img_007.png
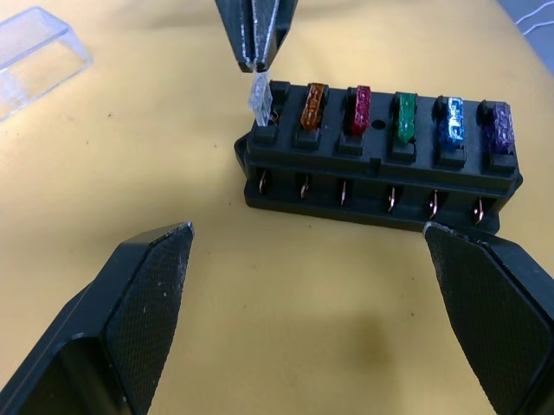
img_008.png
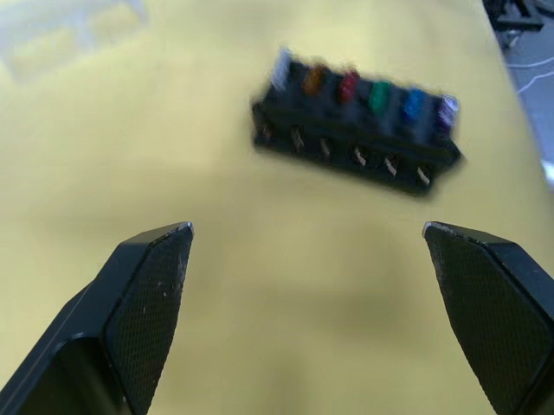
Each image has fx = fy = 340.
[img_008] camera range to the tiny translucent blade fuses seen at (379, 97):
167 mm.
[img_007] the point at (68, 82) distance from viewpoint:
188 mm.
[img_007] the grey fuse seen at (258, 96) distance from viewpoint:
126 mm.
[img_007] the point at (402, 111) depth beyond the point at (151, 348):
56 mm.
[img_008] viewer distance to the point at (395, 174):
171 mm.
